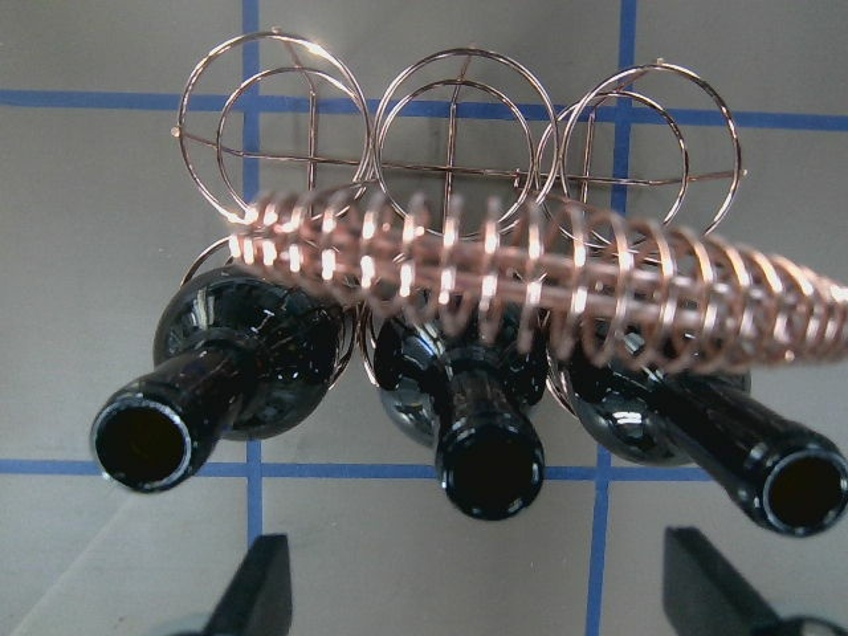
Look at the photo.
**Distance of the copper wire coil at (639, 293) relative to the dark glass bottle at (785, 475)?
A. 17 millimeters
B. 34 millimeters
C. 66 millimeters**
C

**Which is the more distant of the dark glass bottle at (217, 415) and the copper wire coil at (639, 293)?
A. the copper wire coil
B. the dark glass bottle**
B

